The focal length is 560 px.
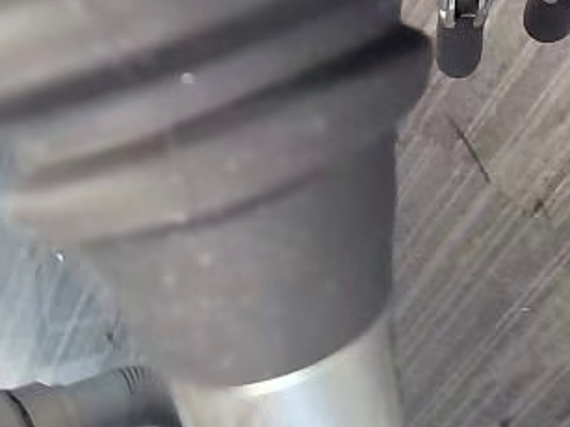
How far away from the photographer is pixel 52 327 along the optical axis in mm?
1061

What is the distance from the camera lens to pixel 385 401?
76 mm

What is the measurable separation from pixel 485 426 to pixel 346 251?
69.0cm

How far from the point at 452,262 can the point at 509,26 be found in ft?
0.86

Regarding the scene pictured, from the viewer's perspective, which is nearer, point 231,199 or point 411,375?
point 231,199

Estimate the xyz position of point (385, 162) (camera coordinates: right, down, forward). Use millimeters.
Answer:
(11, -6, 62)

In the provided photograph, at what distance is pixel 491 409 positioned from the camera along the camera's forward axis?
66.0 cm

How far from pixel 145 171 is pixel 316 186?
0.02m

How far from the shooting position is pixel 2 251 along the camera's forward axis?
108.9cm

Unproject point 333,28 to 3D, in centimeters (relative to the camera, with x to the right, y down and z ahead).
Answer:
(0.5, -1.8, 5.3)

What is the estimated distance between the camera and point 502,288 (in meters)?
0.61

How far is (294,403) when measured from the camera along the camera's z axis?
0.07m

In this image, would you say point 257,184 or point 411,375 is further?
point 411,375

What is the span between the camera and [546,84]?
535mm

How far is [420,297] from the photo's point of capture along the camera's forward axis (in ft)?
2.19

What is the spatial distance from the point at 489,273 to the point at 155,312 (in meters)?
0.60

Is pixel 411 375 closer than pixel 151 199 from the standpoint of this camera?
No
